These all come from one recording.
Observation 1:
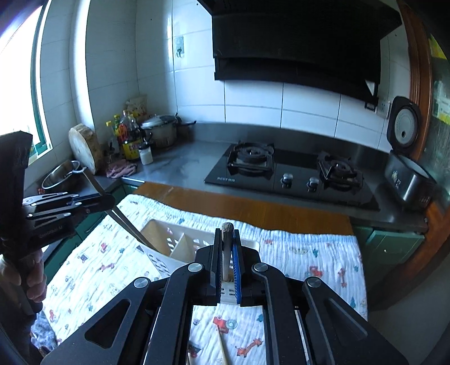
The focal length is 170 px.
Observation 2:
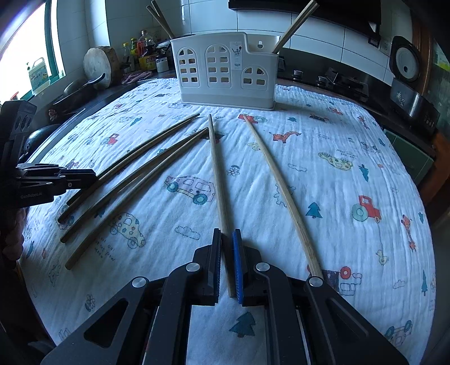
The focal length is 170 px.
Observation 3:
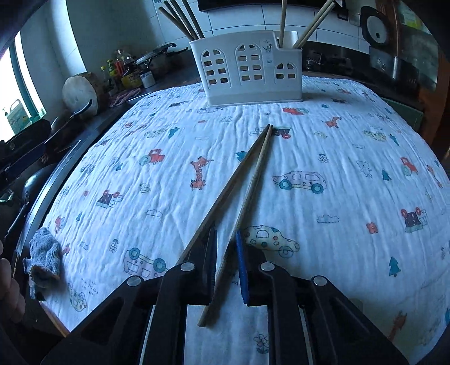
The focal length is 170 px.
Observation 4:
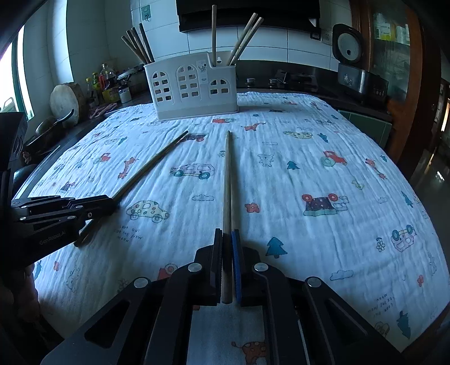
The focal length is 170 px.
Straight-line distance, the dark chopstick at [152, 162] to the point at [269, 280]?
21 cm

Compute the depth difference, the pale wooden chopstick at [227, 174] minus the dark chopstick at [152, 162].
-3 cm

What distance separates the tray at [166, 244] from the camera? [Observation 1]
32 cm

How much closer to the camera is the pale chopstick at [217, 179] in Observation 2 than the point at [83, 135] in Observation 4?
41 cm

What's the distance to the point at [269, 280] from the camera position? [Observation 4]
7 cm

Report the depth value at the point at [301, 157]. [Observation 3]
18 cm

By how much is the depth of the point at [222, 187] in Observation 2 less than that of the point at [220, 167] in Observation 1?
60 cm

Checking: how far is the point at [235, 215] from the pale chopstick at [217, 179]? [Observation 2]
4 cm

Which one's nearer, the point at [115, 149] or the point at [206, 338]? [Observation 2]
the point at [206, 338]

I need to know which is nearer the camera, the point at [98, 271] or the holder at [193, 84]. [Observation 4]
the point at [98, 271]

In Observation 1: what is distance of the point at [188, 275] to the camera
7 cm

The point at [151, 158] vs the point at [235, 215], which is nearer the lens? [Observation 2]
the point at [235, 215]

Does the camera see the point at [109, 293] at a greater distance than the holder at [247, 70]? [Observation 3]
no

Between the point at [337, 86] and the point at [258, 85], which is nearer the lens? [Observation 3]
the point at [258, 85]

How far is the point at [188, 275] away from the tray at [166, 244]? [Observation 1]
28 cm

